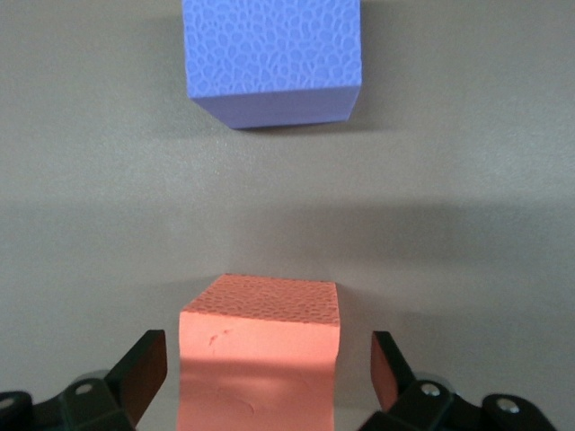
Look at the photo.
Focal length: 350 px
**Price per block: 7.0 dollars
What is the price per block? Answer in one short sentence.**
The price per block is 7.0 dollars.

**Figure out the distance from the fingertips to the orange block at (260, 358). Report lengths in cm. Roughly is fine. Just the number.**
4

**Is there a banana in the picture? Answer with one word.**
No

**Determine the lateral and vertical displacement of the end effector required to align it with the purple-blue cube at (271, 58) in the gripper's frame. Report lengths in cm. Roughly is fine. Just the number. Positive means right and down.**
(0, -12)

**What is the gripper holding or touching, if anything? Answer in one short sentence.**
The gripper isn't holding anything; its fingers are open.

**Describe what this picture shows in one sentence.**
An open black gripper is positioned around an orange block on a plain grey surface, with a blue block further away.

